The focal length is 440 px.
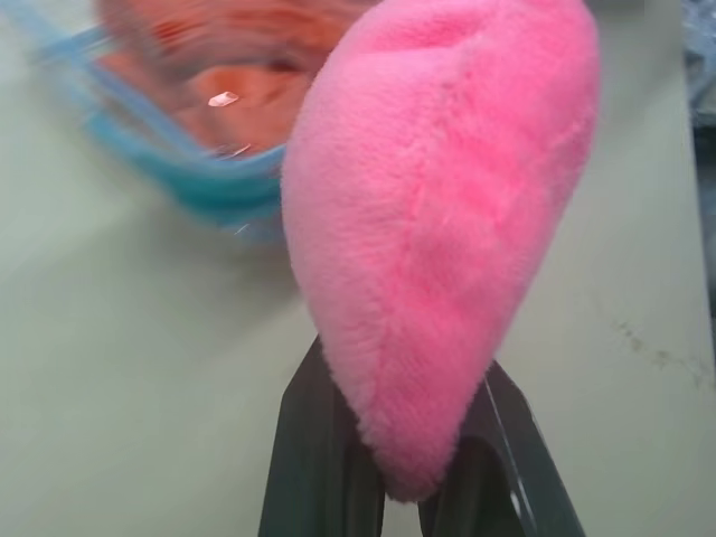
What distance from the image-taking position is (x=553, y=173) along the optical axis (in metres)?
0.064

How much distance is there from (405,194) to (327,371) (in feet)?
0.089

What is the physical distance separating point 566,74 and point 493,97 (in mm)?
14

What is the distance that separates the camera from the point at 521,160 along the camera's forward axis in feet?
0.199

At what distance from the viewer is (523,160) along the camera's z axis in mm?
61

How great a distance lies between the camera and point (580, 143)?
0.221 feet

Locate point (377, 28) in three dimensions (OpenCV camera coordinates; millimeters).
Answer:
(3, -37, 66)

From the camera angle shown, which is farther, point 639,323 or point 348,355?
point 639,323

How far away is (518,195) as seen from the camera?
60 mm

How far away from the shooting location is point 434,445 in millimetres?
57

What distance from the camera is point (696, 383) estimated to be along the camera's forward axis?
0.546 feet

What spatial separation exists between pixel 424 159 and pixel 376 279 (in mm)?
17

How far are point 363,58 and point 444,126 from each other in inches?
0.71

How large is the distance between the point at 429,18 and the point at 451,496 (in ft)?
0.223

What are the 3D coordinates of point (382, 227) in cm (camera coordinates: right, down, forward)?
(0.3, -0.5, 5.6)

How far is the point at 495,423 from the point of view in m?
0.056

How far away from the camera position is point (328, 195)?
60mm

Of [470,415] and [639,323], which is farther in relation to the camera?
[639,323]

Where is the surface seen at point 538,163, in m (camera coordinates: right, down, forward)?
(0.026, -0.015, 0.062)

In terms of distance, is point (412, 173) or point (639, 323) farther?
point (639, 323)
